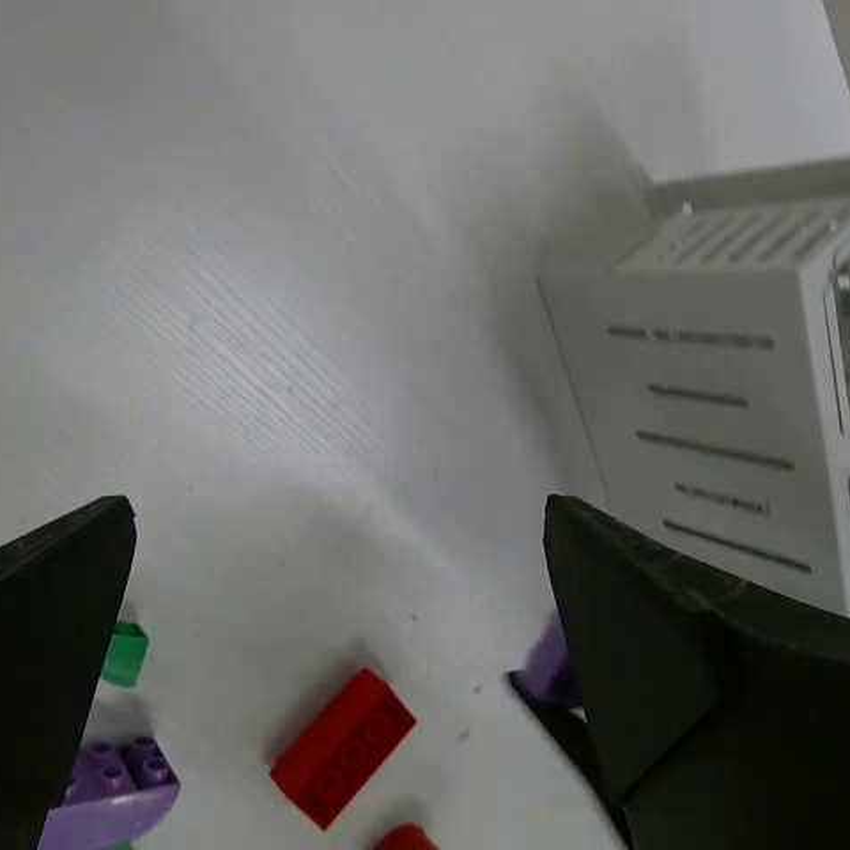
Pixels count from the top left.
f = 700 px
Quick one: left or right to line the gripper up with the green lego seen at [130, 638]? Left
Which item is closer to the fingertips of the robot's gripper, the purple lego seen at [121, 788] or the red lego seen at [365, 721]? The purple lego
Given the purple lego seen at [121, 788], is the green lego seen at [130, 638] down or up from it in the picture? Up
